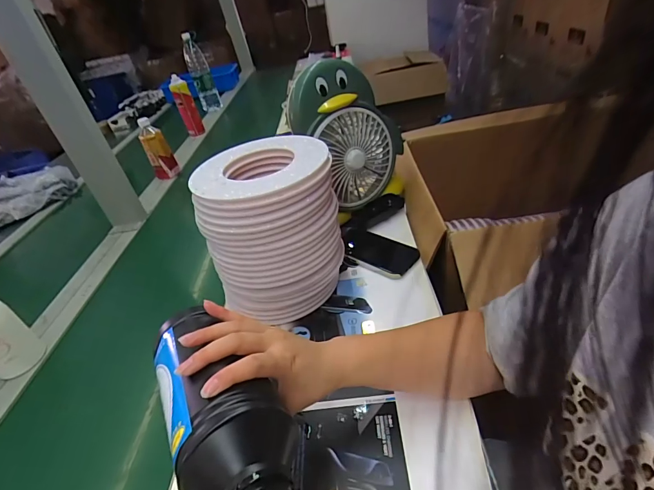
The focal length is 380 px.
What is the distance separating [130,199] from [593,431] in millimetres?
998

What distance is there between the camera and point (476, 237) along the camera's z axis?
56.9 centimetres

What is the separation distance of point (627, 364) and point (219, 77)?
207.7 cm

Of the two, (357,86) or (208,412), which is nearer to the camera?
(208,412)

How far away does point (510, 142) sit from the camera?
3.029ft

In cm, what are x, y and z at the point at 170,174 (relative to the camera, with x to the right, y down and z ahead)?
(-48.7, -22.0, 117.2)

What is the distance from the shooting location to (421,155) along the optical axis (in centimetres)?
92.8

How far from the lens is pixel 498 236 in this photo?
22.31 inches

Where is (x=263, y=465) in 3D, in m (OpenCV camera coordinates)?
(-0.041, 0.143, 0.244)

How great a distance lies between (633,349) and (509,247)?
0.330 m

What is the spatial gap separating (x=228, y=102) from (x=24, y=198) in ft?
3.450

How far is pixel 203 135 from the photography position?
1.506 metres

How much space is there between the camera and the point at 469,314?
0.449 metres

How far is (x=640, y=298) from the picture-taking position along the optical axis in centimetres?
24.6

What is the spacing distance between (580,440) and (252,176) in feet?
1.604

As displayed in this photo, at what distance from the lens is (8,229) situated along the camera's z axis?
1.089 meters

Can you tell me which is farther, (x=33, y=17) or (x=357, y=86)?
(x=33, y=17)

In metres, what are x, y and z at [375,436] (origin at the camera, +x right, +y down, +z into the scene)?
(0.054, 0.213, 0.420)

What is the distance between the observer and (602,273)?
0.269 m

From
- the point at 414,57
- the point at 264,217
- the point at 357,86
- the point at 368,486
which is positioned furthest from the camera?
the point at 414,57

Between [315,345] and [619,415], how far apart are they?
0.795ft

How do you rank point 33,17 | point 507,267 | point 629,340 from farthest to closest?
point 33,17, point 507,267, point 629,340

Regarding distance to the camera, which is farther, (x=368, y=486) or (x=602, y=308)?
(x=368, y=486)
